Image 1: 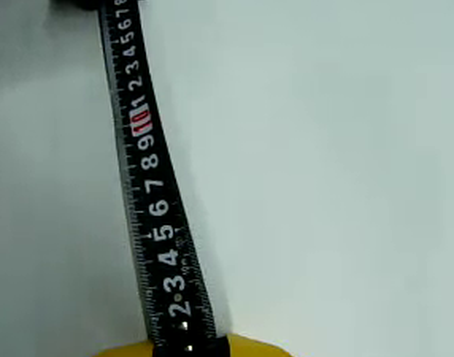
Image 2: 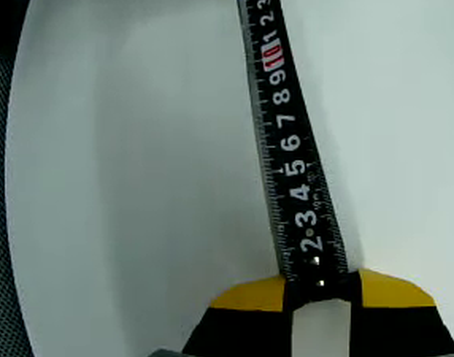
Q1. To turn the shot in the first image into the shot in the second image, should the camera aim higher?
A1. No

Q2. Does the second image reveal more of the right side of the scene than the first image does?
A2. No

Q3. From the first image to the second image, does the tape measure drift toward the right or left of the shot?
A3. Right

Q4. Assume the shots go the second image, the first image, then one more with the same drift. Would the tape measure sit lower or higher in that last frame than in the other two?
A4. Lower

